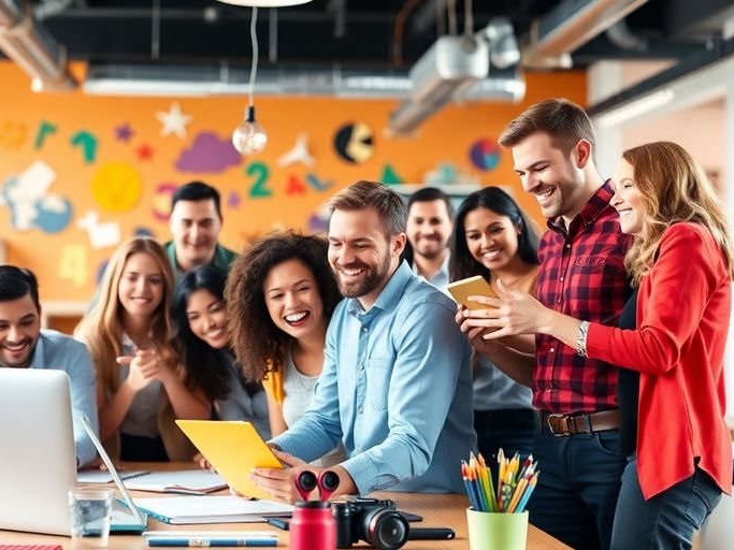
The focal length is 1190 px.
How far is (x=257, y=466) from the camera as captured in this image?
7.95 feet

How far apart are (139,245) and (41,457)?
5.52 feet

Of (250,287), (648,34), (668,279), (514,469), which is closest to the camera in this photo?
(514,469)

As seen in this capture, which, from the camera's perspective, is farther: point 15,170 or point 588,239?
point 15,170

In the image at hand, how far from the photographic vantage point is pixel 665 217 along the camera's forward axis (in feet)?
8.49

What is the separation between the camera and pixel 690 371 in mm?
2564

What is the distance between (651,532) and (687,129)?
367 inches

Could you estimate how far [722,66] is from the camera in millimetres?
9071

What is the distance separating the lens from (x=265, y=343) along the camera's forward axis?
10.6 feet

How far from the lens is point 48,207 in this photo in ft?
32.1

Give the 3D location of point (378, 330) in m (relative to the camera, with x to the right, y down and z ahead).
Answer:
(0.03, 0.13, 2.80)

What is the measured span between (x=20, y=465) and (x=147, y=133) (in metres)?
7.88

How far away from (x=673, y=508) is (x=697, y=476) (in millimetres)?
86

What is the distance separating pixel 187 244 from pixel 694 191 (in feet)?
7.88

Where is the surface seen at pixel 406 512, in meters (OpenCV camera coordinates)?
(0.08, 0.51, 2.55)

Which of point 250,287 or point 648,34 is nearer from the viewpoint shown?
point 250,287

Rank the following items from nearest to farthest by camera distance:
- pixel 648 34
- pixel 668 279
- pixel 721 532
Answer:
1. pixel 668 279
2. pixel 721 532
3. pixel 648 34

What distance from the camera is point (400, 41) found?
375 inches

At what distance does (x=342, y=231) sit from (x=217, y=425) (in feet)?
2.13

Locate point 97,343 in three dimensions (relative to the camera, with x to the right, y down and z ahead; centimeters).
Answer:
(-88, 22, 384)

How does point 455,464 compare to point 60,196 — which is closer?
point 455,464

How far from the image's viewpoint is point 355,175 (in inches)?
402

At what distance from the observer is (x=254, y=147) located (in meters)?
4.47
